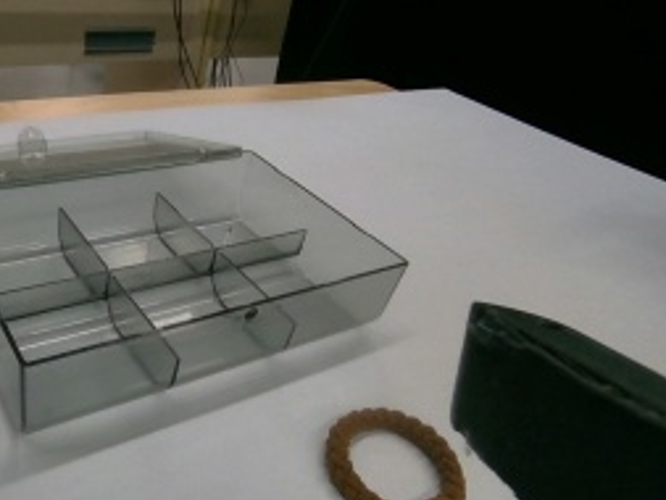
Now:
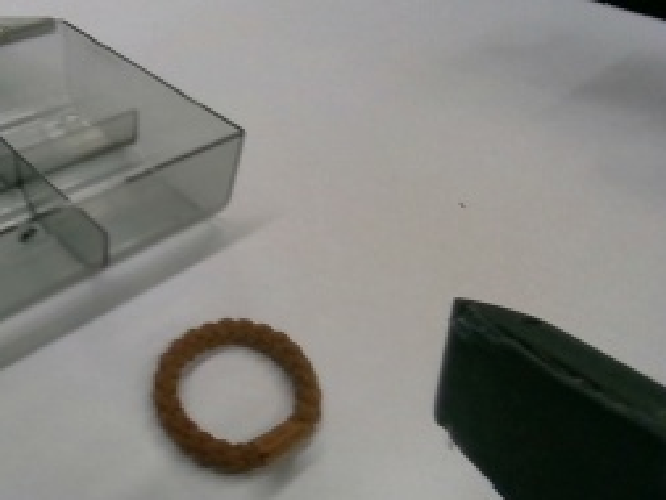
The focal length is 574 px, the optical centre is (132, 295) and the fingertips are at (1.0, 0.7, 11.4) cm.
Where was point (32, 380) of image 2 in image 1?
[225, 428]
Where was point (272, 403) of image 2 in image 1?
[421, 481]
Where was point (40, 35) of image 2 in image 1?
[229, 159]
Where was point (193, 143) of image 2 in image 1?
[360, 265]
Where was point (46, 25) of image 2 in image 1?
[235, 152]
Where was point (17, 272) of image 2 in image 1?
[208, 342]
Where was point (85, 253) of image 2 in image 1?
[263, 337]
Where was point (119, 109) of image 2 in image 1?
[291, 227]
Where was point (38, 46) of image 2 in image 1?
[222, 166]
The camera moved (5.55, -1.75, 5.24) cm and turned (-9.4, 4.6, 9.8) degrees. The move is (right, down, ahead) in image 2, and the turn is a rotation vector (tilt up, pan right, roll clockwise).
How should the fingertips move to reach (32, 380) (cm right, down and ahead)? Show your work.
Same point in image 1: (225, 428)
Lens distortion: small
Without the rotation = (225, 428) rotated by (9.4, -4.6, -9.8) degrees = (189, 318)
Shift in x = 189 - 32 = 157 px
Pixels from centre = 189 - 132 = 57 px
Depth = (focal length * move right - pixels from centre * move ahead) / shift = (574 * 5.55 - 57 * 5.24) / 157 = (3185.7 - 298.68) / 157 = 2887.02 / 157 = 18.4 cm
Right of the camera = (x - centre x) * depth / focal length = (32 - 132) * 18.4 / 574 = -3.2 cm
Down from the camera = (y - centre y) * depth / focal length = (380 - 295) * 18.4 / 574 = 2.7 cm
From the fingertips = (right, down, depth) - fingertips = (-3.2, 2.7, 18.4) - (1.0, 0.7, 11.4) = (-4.2, 2.0, 7.0) cm
Between the fingers? no
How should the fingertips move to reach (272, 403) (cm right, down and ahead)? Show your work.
Same point in image 1: (421, 481)
Lens distortion: small
Without the rotation = (421, 481) rotated by (9.4, -4.6, -9.8) degrees = (375, 333)
Shift in x = 375 - 272 = 103 px
Pixels from centre = 375 - 132 = 243 px
Depth = (focal length * move right - pixels from centre * move ahead) / shift = (574 * 5.55 - 243 * 5.24) / 103 = (3185.7 - 1273.32) / 103 = 1912.38 / 103 = 18.6 cm
Right of the camera = (x - centre x) * depth / focal length = (272 - 132) * 18.6 / 574 = 4.5 cm
Down from the camera = (y - centre y) * depth / focal length = (403 - 295) * 18.6 / 574 = 3.5 cm
From the fingertips = (right, down, depth) - fingertips = (4.5, 3.5, 18.6) - (1.0, 0.7, 11.4) = (3.5, 2.8, 7.2) cm
Between the fingers? no
